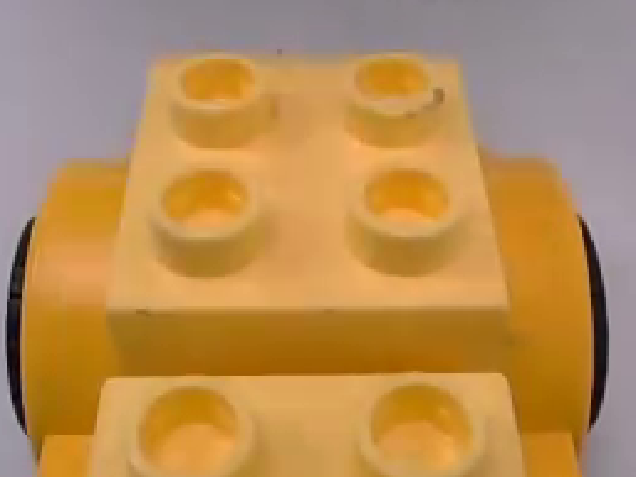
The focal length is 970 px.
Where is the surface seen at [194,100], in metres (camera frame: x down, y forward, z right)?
(-0.014, 0.095, -0.012)

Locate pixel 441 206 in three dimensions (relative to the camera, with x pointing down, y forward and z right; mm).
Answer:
(-3, 87, 11)

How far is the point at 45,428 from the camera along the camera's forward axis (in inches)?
3.82

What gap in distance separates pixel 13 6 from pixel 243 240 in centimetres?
12.2

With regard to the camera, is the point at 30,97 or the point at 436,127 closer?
the point at 436,127

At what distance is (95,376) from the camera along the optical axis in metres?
0.095

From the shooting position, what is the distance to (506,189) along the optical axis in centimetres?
10.3

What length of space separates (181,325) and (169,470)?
12 mm

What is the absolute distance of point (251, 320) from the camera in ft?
0.265

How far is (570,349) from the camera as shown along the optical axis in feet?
0.317

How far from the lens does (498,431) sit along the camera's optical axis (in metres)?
0.076

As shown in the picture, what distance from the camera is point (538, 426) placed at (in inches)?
3.79

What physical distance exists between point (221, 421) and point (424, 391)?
16mm

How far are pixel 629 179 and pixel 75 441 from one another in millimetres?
95

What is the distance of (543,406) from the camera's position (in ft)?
0.315

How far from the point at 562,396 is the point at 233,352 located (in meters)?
0.035

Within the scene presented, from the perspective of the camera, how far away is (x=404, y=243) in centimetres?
8.2

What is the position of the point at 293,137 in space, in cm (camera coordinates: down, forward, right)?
(-1.0, 9.3, -0.2)

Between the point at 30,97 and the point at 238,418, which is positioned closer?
the point at 238,418

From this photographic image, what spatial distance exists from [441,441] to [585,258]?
0.104 feet
